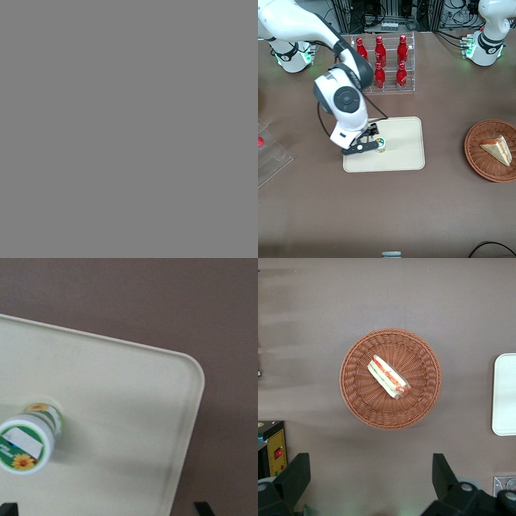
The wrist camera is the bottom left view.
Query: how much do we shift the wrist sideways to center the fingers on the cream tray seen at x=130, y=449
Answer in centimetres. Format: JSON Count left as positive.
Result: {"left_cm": -1.4}
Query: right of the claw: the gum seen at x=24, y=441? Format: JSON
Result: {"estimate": false}
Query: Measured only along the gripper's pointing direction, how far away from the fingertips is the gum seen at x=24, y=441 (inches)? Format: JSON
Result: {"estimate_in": 4.2}
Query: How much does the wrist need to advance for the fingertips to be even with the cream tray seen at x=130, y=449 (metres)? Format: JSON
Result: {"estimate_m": 0.208}
